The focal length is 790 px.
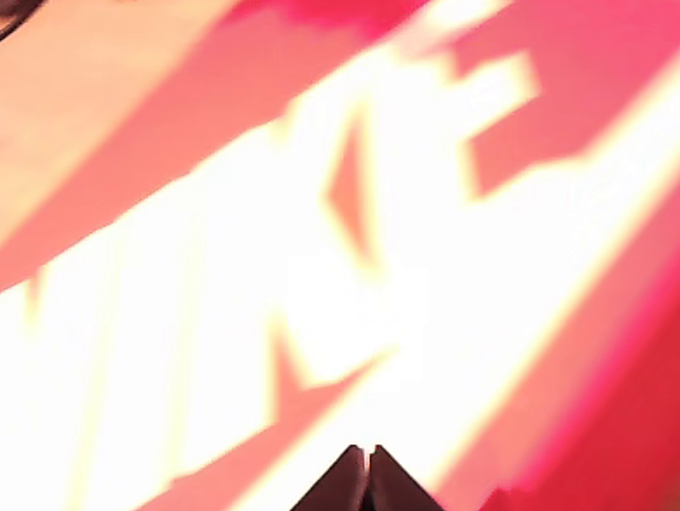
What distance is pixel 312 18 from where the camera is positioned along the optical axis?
0.287 m

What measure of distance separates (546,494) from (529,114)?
0.105 metres

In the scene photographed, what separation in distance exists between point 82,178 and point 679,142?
0.202 metres

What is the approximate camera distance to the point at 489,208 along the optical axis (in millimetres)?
205

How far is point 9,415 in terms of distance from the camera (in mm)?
236

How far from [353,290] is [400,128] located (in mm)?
57

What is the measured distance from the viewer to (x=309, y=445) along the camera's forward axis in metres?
0.186

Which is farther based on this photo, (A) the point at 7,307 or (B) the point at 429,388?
(A) the point at 7,307

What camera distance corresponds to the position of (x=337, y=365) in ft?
0.645

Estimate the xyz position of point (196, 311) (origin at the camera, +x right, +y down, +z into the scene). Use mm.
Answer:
(-42, 16, 230)

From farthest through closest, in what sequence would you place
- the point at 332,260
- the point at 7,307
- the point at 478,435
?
the point at 7,307
the point at 332,260
the point at 478,435

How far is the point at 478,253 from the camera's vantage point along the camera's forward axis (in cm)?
19.8

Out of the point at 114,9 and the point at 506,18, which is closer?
the point at 506,18

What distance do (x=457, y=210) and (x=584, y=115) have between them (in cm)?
4.1

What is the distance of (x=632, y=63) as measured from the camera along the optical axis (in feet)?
0.695

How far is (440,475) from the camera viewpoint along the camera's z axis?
16.6 cm

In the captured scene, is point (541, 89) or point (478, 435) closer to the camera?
point (478, 435)

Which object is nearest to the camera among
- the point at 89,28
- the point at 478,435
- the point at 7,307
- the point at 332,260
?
the point at 478,435

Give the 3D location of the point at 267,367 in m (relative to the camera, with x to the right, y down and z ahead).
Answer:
(-0.019, 0.029, 0.206)

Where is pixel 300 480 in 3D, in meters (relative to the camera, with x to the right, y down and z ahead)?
(-0.009, 0.052, 0.182)

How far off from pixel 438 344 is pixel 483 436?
2.8 cm

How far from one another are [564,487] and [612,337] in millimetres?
34

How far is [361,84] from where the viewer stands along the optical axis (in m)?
0.256
